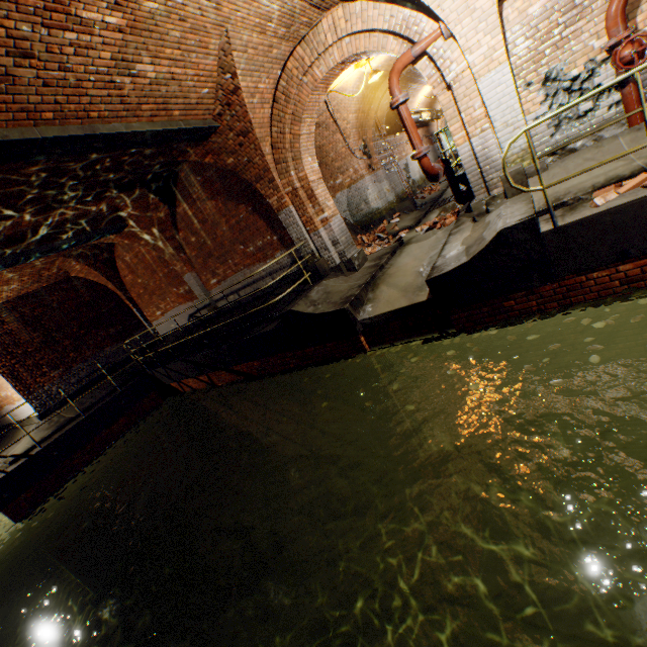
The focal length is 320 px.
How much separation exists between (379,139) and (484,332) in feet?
39.1

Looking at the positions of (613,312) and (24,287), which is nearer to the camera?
(613,312)

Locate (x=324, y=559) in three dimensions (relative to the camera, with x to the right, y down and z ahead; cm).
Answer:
(1, 553, 758)

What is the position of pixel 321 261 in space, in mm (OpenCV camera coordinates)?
(-40, -1632, 8492)

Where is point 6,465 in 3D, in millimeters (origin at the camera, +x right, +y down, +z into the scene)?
(-9452, 4236, 9648)

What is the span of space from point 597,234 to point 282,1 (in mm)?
5828

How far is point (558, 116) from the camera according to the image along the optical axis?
5371mm

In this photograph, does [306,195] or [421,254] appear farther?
[306,195]

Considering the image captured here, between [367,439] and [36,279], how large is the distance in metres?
12.4

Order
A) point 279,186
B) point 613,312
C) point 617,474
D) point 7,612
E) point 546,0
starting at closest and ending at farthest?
point 613,312, point 546,0, point 617,474, point 279,186, point 7,612

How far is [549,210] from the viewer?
423 cm

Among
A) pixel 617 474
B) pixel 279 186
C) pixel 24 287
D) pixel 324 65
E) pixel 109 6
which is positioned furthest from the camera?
pixel 24 287

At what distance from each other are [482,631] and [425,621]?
962mm

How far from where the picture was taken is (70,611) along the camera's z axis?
984cm

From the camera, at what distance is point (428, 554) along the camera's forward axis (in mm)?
6477

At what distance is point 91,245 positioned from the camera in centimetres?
1156

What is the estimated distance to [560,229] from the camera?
13.9ft

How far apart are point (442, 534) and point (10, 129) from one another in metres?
9.59

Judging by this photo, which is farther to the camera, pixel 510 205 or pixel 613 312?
pixel 510 205

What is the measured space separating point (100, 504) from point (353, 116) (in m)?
15.0

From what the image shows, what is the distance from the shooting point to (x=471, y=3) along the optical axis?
4.92 metres

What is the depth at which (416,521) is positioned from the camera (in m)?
7.03

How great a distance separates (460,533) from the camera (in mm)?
6398
